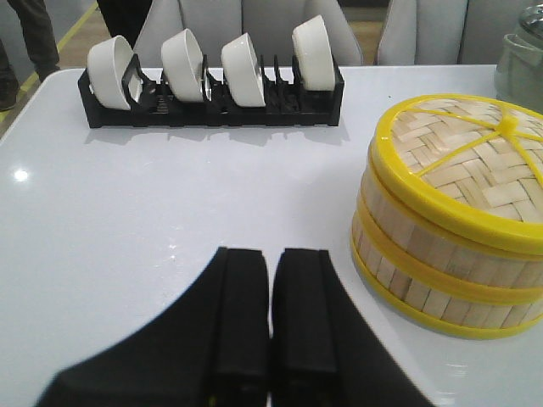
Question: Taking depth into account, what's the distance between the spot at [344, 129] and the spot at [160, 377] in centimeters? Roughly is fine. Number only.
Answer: 65

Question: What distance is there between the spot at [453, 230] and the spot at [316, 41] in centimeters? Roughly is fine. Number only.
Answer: 39

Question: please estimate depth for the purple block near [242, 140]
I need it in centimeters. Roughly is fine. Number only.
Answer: no purple block visible

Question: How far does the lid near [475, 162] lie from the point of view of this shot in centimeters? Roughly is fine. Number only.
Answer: 36

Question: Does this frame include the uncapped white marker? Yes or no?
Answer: no

